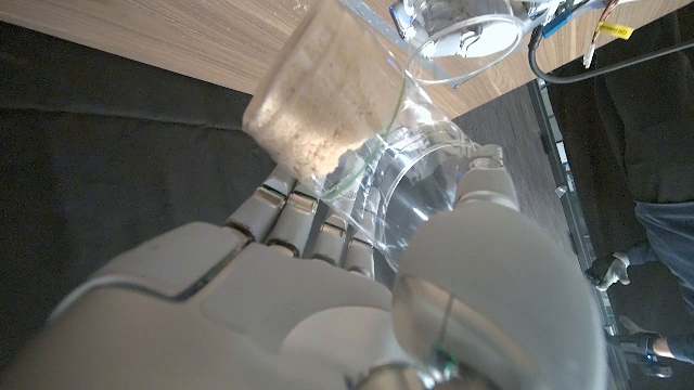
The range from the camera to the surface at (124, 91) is 36.2 centimetres.
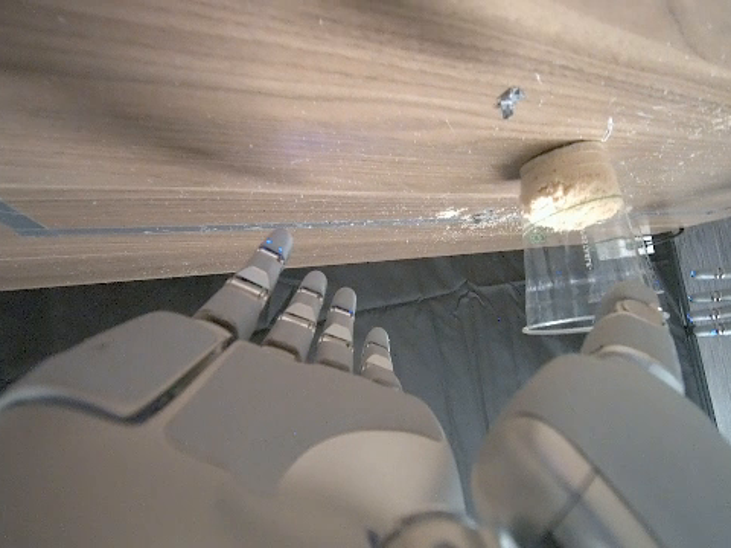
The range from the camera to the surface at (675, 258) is 102.9 centimetres.
